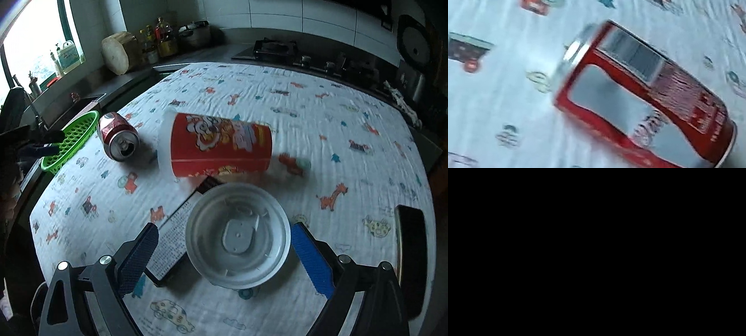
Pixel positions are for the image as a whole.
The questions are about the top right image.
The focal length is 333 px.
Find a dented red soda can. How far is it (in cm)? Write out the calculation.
Position in the image: (644, 105)
Opposite edges: (566, 51), (722, 163)
Size in pixels = √((722 − 566)² + (163 − 51)²) = 192 px
Actual size ≈ 11.3 cm
Depth = focal length × actual size / size in pixels = 333 × 11.3 / 192 = 19.6 cm
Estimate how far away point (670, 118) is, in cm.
18.1
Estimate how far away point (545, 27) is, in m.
0.26
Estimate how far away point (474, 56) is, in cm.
22.2
